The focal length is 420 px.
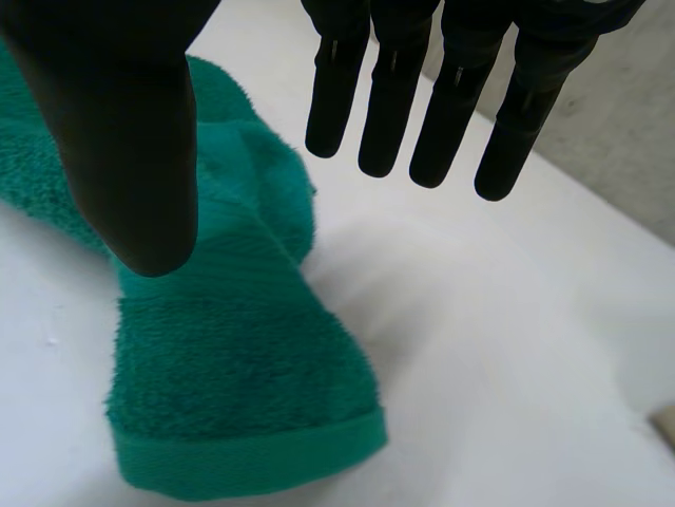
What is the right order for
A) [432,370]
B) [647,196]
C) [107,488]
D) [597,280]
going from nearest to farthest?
[107,488], [432,370], [597,280], [647,196]

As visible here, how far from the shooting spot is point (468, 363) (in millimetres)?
250

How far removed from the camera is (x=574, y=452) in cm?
23.5

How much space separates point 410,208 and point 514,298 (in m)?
0.105

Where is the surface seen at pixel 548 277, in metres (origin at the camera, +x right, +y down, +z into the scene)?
(0.185, 0.023, 0.355)

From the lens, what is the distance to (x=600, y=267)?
1.337 feet

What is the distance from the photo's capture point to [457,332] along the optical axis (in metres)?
0.265

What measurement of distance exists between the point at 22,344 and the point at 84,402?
3.7 cm

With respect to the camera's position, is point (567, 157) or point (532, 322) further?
point (567, 157)

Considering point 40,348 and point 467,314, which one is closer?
point 40,348

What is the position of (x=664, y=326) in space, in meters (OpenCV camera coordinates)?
(0.301, 0.070, 0.373)

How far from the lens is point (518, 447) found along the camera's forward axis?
0.223 metres

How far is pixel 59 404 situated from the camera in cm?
16.1

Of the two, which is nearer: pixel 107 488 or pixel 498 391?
pixel 107 488

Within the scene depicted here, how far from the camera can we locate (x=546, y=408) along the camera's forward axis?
250 mm

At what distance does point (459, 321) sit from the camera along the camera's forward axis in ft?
0.893

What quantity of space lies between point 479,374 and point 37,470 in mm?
218

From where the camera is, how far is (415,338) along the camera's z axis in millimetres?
249

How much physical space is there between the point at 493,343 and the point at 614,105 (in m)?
0.431

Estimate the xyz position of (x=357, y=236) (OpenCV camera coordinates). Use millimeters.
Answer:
(16, -10, 292)

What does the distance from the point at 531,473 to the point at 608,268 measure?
280 millimetres

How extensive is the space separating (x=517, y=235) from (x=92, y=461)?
1.186 feet

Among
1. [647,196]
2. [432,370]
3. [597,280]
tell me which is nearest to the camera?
[432,370]
